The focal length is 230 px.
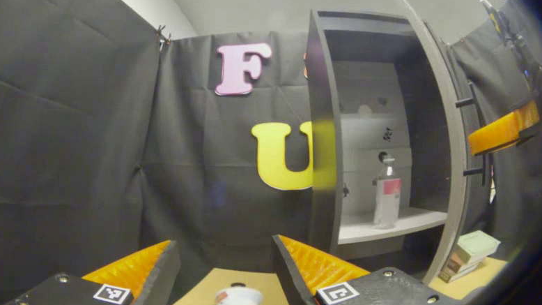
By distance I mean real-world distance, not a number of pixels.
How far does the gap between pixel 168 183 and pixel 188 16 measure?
2.525 meters

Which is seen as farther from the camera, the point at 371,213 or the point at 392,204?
the point at 371,213

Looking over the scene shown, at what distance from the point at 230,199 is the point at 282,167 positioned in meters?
0.269

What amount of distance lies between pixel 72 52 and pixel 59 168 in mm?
504

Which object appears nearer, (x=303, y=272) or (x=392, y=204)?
(x=303, y=272)

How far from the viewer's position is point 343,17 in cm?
53.3

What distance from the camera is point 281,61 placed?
3.607ft

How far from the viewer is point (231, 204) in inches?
36.27

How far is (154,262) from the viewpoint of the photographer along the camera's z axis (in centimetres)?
10.6

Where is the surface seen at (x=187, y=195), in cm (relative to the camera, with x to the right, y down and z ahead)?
(-35.7, 22.5, 91.7)

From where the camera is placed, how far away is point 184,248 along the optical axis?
87.8cm

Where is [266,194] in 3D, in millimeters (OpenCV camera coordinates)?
(-14, 200, 927)

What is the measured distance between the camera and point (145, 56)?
3.177ft

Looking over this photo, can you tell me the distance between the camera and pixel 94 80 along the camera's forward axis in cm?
64.0

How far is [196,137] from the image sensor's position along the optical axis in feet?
3.221

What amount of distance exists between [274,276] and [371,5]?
2.981 m

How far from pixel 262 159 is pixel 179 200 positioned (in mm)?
422

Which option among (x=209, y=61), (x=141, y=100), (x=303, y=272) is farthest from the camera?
(x=209, y=61)

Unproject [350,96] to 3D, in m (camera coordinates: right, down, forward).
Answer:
(0.318, -0.232, 0.804)

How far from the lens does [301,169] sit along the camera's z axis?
0.945 m

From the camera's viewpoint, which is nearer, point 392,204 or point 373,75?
point 392,204

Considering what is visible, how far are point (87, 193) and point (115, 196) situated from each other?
0.139 metres

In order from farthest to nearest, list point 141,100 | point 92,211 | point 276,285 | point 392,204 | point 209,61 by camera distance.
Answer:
point 209,61 > point 141,100 > point 276,285 > point 92,211 > point 392,204
